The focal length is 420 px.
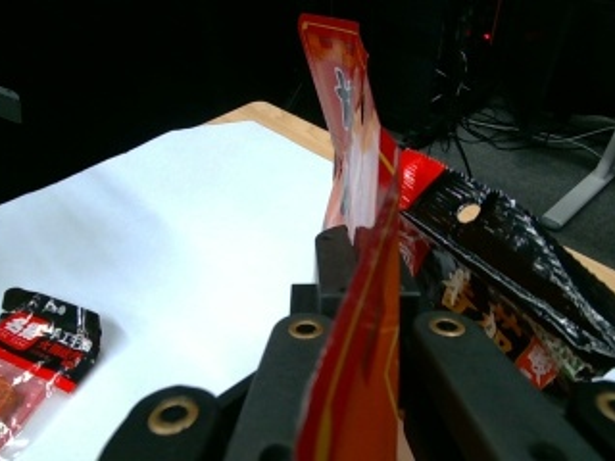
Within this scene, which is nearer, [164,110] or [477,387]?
[477,387]

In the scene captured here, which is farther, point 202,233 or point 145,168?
point 145,168

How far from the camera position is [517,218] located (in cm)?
16.0

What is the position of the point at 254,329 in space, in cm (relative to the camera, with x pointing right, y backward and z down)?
(-4.8, -38.2, 9.0)

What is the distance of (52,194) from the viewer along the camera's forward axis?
54.7 cm

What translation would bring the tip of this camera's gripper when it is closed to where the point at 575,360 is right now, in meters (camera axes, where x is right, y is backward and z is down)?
(0.075, -0.020, 0.035)

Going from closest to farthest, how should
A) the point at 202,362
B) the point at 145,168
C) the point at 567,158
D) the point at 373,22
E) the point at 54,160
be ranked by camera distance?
1. the point at 202,362
2. the point at 145,168
3. the point at 54,160
4. the point at 373,22
5. the point at 567,158

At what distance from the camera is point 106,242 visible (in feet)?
1.562

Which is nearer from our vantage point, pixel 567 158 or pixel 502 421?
pixel 502 421

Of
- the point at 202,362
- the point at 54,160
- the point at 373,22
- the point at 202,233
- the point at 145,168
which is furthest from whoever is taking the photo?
the point at 373,22

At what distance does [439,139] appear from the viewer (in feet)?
5.940

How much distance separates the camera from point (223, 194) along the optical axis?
53.1 cm

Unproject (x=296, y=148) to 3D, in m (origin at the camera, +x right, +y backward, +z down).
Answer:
(-0.015, -0.600, -0.117)

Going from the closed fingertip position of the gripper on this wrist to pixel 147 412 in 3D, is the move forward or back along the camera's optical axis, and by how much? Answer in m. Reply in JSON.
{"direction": "back", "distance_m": 0.057}

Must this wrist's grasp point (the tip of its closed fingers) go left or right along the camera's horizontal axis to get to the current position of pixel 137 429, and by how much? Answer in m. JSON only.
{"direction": "left", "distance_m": 0.033}

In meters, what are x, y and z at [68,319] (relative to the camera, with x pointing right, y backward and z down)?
(-0.217, -0.382, 0.081)

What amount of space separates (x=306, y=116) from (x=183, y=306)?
1.368 metres

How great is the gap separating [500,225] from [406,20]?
156.1 cm

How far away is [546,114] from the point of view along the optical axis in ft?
6.263

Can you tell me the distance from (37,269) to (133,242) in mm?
100

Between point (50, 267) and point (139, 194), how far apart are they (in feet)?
0.447

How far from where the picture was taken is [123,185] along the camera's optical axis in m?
0.554

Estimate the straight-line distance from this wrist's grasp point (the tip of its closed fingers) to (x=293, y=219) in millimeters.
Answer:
379

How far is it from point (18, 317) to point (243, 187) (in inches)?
10.83

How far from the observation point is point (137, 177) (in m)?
0.568

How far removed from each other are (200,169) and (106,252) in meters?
0.171

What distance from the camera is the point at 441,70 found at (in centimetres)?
168.4
